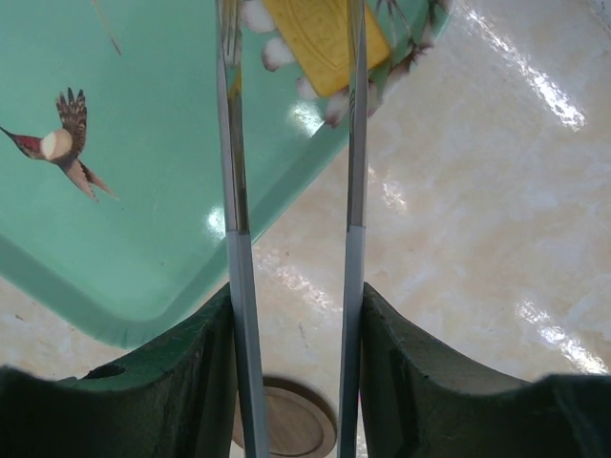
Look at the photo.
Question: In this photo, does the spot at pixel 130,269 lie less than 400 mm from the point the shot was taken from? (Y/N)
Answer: Y.

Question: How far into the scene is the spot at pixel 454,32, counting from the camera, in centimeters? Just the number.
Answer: 17.1

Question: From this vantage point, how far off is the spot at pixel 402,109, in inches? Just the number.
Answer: 7.5

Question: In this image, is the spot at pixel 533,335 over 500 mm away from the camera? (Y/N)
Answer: N.

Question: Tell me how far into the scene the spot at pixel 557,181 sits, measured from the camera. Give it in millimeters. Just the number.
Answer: 190

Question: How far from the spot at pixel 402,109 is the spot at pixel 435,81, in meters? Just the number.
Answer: 0.018

